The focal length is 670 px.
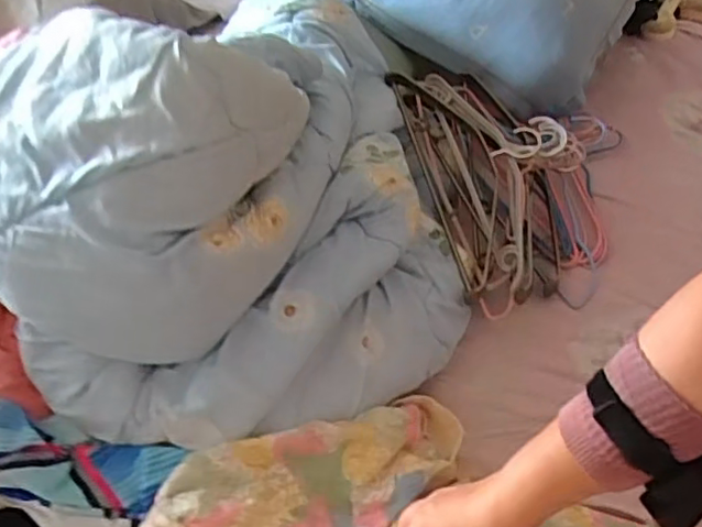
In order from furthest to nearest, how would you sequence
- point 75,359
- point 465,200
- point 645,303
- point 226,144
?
1. point 465,200
2. point 645,303
3. point 75,359
4. point 226,144

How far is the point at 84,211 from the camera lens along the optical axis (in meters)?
0.66

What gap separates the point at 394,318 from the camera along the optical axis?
0.83m

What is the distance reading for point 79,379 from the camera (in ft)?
2.52

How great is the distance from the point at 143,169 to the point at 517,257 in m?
0.50

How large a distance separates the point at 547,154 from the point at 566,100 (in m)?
0.22

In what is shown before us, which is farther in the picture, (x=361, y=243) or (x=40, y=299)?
(x=361, y=243)

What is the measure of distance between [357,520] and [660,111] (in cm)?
87.5

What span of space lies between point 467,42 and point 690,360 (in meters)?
0.84

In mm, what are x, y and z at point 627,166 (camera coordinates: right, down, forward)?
(476, -166, 1083)

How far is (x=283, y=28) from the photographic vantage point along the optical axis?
100.8cm

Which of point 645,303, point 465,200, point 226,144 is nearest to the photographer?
point 226,144

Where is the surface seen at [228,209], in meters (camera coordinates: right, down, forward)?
(-0.124, -0.059, 0.719)

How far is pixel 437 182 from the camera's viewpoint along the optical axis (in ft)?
3.33

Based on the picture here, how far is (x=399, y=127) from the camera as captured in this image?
1.00 meters

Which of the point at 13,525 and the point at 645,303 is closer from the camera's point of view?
the point at 13,525

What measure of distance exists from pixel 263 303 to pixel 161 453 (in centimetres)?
18.8

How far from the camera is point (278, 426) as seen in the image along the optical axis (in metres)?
0.77

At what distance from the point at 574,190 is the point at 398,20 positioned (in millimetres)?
440

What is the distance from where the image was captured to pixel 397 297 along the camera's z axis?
82.9cm

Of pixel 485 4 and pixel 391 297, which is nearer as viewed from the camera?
pixel 391 297

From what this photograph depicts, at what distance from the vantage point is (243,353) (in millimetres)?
745

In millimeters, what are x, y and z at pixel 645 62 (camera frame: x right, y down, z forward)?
(588, -402, 1232)
